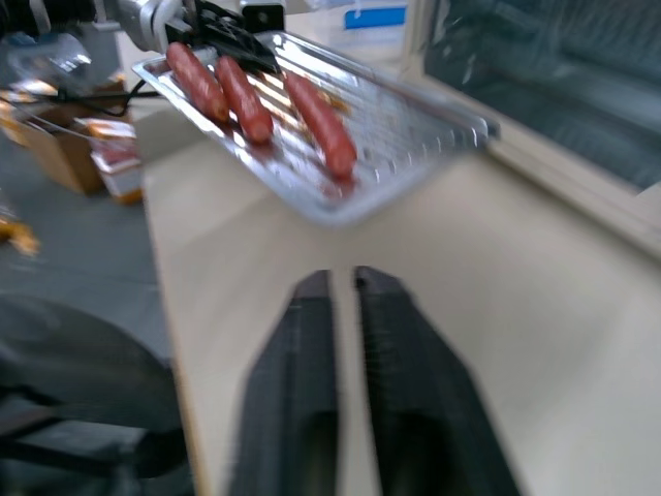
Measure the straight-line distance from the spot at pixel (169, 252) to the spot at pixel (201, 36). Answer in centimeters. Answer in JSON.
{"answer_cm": 18.6}

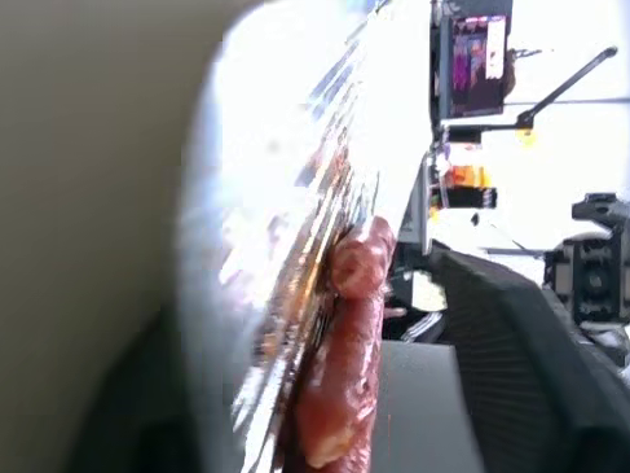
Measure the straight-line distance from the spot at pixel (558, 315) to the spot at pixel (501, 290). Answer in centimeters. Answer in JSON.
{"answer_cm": 0.9}

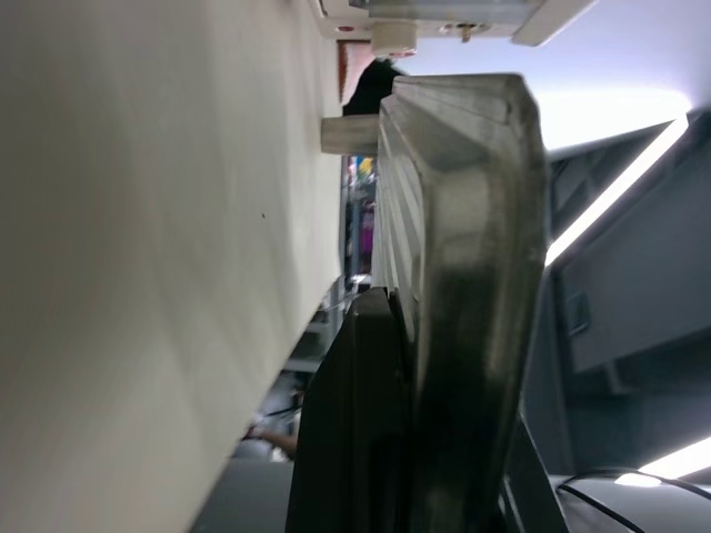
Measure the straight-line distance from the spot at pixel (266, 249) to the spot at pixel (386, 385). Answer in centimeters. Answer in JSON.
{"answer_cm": 19.2}

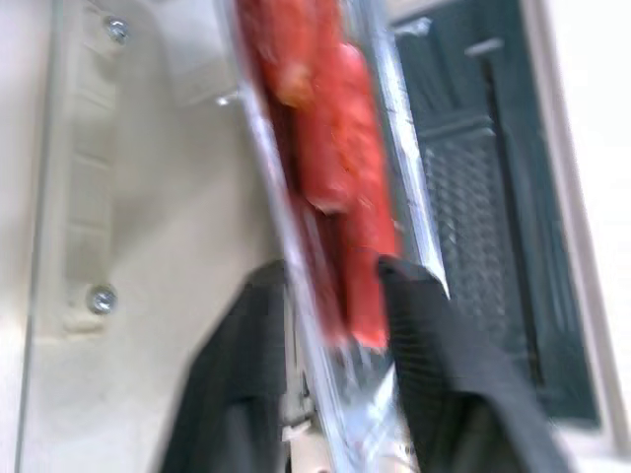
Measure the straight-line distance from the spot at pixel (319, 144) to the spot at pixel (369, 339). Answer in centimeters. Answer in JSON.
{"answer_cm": 6.3}

